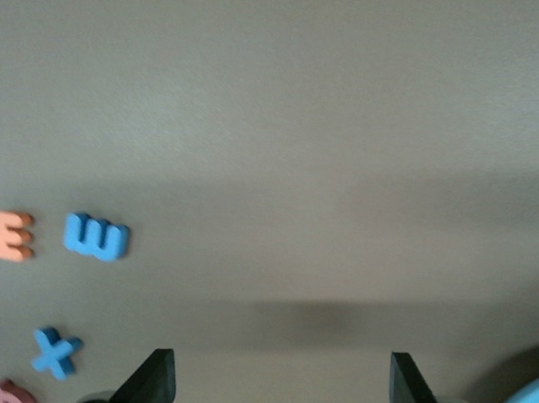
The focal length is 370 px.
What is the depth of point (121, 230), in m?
0.23
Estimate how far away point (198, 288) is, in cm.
23.6
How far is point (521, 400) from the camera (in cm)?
19.8
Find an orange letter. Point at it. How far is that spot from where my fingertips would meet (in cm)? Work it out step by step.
Where the fingertips would meet: pixel (283, 369), depth ≈ 16.4 cm
Orange letter: pixel (13, 236), depth ≈ 23.8 cm
Forward = object depth − fingertip depth = 23.8 − 16.4 = 7.4 cm
Right of the fingertips ≈ -18.1 cm
Down from the fingertips ≈ -5.9 cm
Straight-line distance = √(forward² + right² + down²) = √(7.4² + (-18.1)² + (-5.9)²) = 20.4 cm
